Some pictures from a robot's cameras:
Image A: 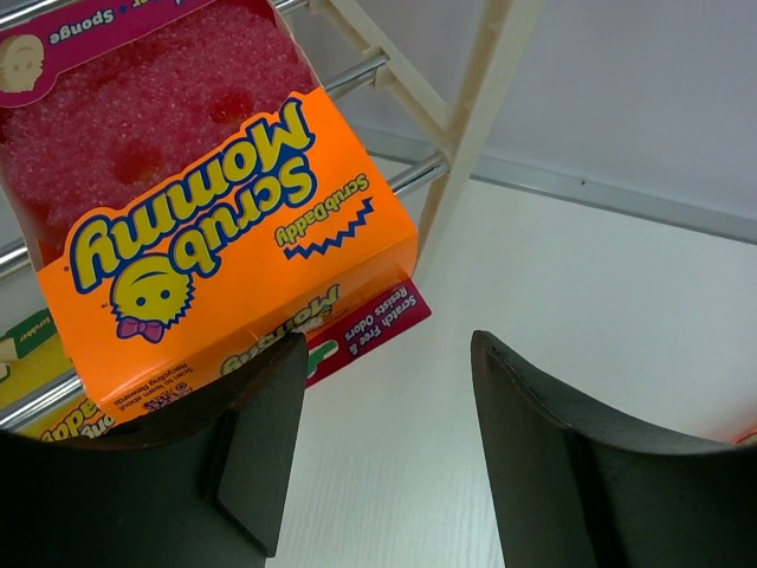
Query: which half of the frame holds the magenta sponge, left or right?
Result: left
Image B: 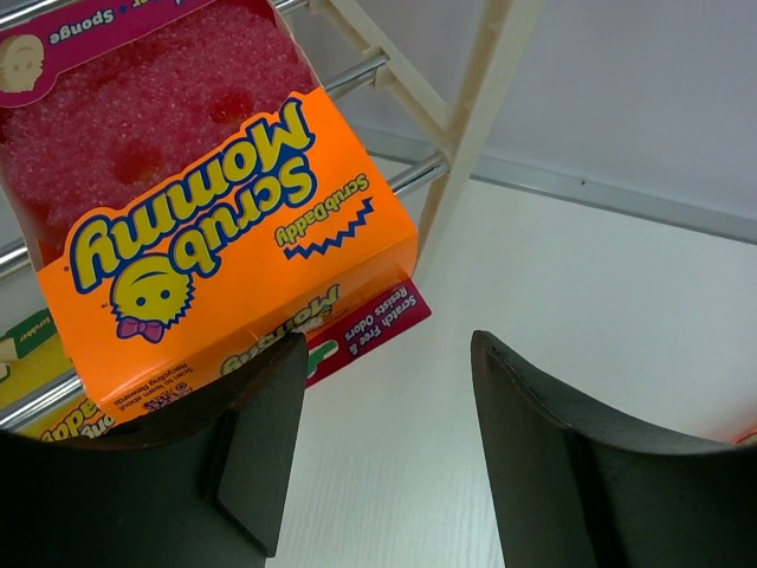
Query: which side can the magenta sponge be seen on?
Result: left
